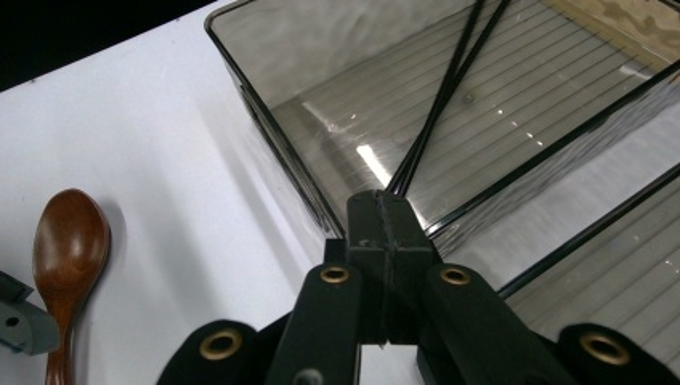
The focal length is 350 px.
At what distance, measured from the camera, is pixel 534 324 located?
0.167 metres

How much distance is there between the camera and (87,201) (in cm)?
20.6

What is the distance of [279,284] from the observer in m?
0.190

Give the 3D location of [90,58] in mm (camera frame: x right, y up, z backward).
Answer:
(-210, 113, -291)

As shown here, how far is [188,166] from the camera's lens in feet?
0.764

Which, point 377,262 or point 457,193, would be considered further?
point 457,193

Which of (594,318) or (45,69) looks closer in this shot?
(594,318)

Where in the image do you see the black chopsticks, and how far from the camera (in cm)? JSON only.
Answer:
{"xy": [448, 89], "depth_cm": 23.6}

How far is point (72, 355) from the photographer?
0.591ft

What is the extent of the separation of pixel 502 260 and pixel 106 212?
0.240m

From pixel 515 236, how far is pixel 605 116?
7.8 cm

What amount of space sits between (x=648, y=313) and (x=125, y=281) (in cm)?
27.3

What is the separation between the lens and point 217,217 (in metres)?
0.213

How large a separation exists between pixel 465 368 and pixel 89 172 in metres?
0.271

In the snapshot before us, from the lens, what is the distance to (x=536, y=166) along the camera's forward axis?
4.84 inches

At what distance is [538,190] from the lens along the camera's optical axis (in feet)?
0.627

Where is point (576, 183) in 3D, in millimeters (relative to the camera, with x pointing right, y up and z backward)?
(135, 5, -198)

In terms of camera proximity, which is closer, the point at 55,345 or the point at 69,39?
the point at 55,345
